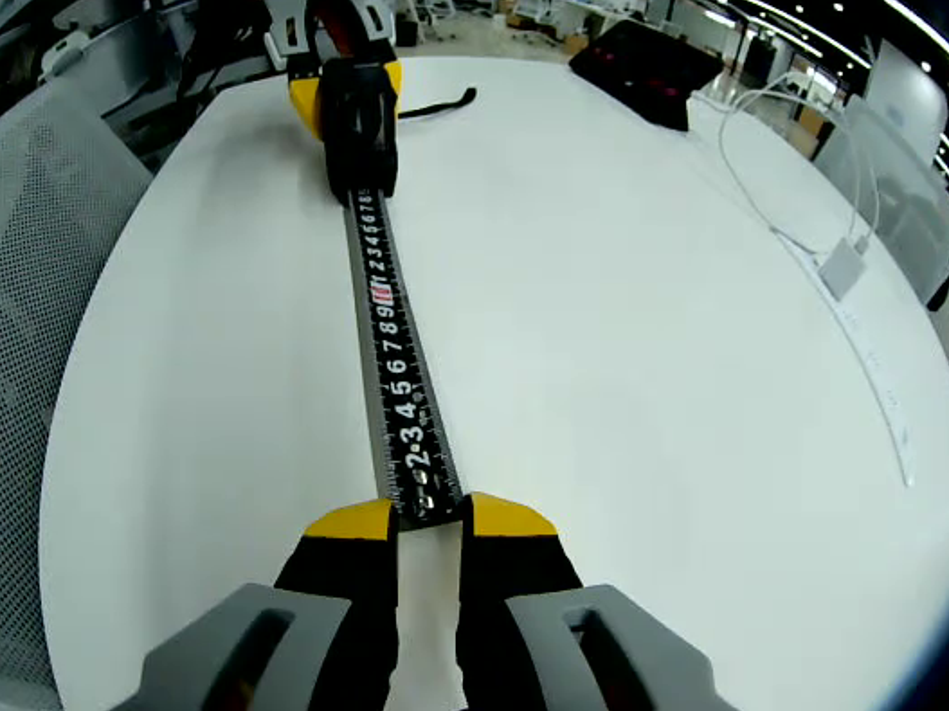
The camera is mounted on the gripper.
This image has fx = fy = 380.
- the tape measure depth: 0.12 m
